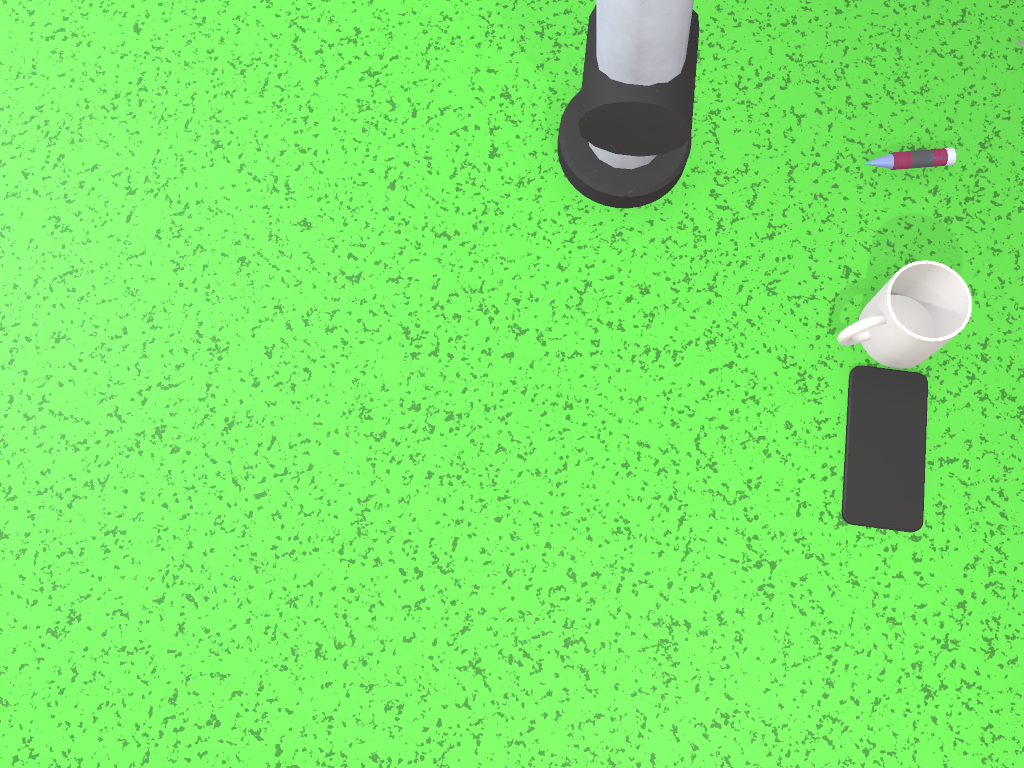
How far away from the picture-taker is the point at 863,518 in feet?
3.552

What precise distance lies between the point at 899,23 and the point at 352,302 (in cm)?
63.6

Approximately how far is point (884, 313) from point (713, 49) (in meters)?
0.344

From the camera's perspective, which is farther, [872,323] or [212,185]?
[212,185]

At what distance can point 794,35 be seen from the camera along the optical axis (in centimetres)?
122.5

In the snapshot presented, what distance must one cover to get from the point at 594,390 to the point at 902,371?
292mm

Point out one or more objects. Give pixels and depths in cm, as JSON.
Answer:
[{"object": "mug", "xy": [918, 308], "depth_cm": 114.3}]

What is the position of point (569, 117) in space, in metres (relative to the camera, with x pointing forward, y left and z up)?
(1.156, -0.056, 0.260)

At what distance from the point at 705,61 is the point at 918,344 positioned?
372 mm

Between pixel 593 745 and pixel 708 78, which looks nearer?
pixel 593 745

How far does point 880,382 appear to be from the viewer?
1.118m

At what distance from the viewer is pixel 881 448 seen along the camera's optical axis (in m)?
1.101

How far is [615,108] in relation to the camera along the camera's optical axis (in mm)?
1001

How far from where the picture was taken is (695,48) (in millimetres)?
1032

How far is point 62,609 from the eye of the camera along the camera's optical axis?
105.6cm

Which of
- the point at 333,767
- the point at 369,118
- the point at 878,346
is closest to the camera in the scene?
the point at 333,767

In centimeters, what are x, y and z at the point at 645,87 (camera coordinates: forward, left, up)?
(99.1, -11.2, 24.8)

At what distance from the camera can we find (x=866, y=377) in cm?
111.9
